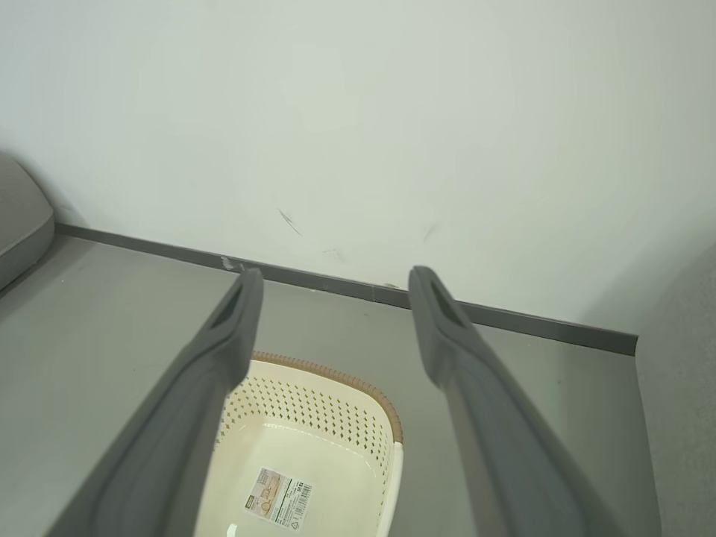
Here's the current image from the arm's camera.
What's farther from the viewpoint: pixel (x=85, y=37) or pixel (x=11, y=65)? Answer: Pixel (x=11, y=65).
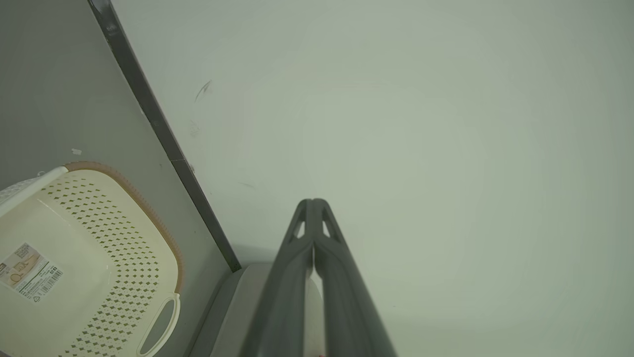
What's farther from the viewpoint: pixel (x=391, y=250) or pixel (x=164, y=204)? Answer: Pixel (x=391, y=250).
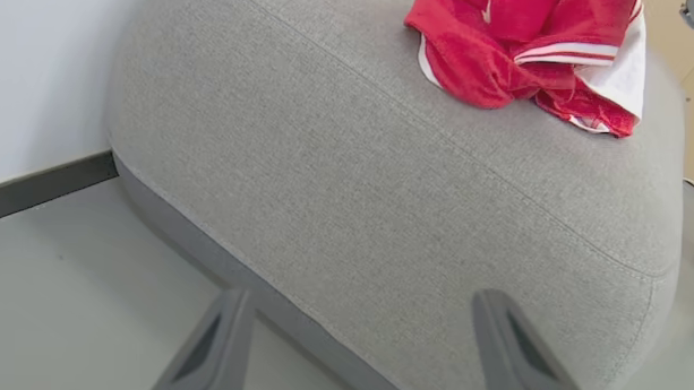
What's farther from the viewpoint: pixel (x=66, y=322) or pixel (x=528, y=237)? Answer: Pixel (x=66, y=322).
